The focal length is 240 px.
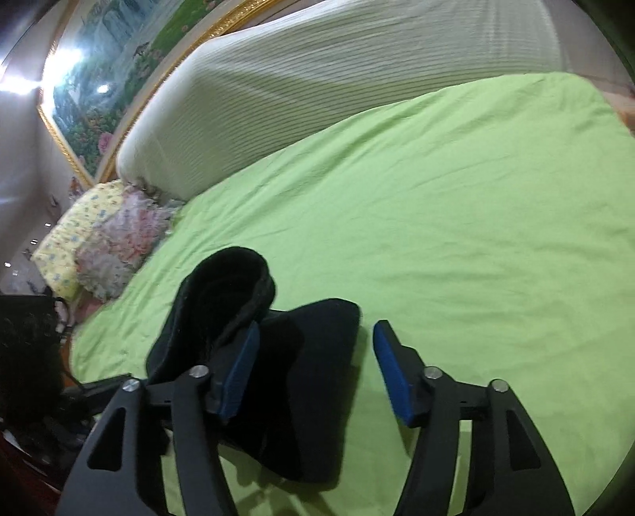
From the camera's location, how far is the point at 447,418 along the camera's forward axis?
0.169 feet

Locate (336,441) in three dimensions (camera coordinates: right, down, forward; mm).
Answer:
(13, 112, 122)

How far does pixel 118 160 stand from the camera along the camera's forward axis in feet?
2.069

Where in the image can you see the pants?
(278, 357)

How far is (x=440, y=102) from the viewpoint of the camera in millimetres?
313

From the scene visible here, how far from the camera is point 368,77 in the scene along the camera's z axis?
36.6 cm

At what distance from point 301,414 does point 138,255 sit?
75.9cm

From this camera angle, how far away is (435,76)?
12.72 inches

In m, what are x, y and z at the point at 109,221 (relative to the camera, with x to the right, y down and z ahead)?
(-0.703, -0.139, 0.605)

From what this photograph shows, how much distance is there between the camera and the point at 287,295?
0.256 metres

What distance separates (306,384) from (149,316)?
399 mm

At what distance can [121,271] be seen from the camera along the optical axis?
0.601m

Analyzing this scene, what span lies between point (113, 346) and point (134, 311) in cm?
10.2

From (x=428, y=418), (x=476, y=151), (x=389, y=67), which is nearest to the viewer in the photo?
(x=428, y=418)

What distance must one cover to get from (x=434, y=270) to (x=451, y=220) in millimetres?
56

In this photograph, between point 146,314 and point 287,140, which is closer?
point 146,314

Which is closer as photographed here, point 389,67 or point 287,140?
point 389,67

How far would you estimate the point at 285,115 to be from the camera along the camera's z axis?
448 millimetres
